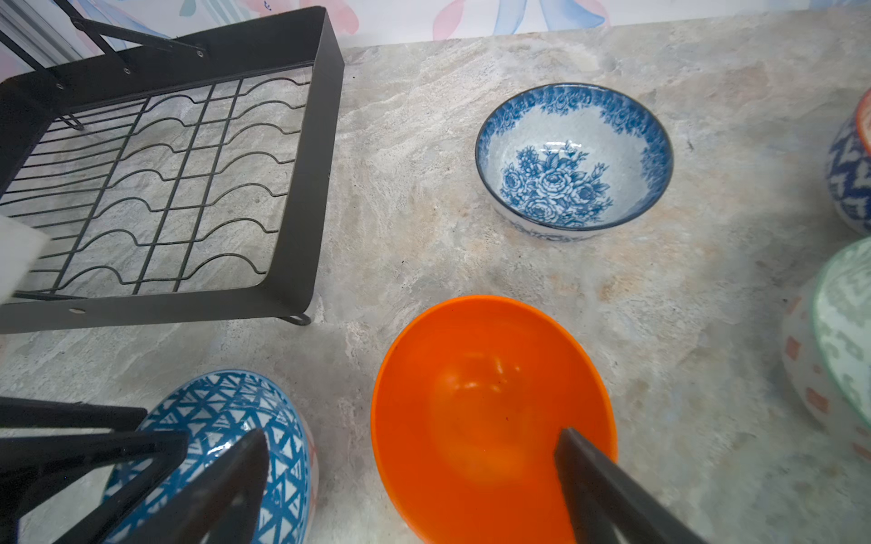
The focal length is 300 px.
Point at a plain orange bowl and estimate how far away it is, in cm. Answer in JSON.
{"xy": [486, 413], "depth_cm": 18.5}
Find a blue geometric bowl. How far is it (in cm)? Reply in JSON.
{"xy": [225, 425], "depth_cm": 20.2}
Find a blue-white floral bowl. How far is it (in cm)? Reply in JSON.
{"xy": [572, 159], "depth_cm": 24.3}
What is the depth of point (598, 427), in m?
0.140
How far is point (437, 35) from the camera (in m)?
0.376
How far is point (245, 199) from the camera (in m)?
0.281
